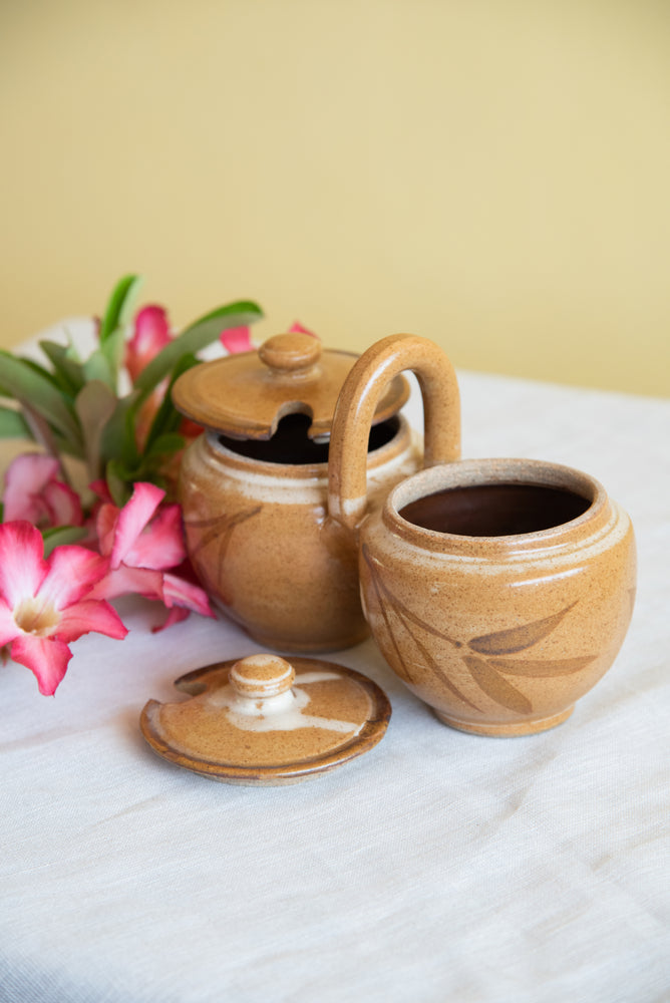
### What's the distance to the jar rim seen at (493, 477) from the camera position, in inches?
Approx. 21.8 in.

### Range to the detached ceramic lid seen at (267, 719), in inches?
Approx. 20.6 in.

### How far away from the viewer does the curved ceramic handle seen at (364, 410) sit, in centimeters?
Approx. 53.4 cm.

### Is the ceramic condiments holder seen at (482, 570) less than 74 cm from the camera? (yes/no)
Yes.

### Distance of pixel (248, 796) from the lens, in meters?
Approx. 0.513 m.

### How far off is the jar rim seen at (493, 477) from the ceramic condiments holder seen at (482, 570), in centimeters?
Approx. 6.9 cm.

